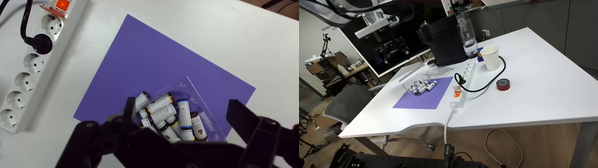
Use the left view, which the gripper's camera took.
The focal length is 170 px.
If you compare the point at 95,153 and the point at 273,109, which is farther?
the point at 273,109

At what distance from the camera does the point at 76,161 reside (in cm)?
8.0

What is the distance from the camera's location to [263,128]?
10.6cm

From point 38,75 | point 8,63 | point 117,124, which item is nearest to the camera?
point 117,124

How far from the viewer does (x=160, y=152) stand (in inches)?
3.14

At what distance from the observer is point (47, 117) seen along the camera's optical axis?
38.7 cm

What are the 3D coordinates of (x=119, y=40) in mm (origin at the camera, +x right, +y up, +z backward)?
(-67, 96, -369)

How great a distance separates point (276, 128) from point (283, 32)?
0.361 metres

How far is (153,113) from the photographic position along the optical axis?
0.351m

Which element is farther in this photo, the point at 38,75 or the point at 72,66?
the point at 72,66

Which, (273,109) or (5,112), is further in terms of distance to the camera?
(273,109)

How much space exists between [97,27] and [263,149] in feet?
1.193

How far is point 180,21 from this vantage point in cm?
36.6

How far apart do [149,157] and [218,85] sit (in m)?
0.333

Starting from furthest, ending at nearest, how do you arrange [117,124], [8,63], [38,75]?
[8,63]
[38,75]
[117,124]

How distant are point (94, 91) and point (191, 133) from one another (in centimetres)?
22.8

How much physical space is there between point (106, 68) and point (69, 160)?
0.309 meters

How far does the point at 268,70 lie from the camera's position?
0.377 meters

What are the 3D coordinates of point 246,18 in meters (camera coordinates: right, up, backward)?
(0.205, 0.143, -0.366)

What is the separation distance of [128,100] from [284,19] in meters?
0.409

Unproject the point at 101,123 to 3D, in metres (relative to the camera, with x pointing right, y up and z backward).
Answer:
(-0.112, -0.087, -0.388)

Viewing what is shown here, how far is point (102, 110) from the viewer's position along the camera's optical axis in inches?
15.15

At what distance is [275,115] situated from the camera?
38.7 cm
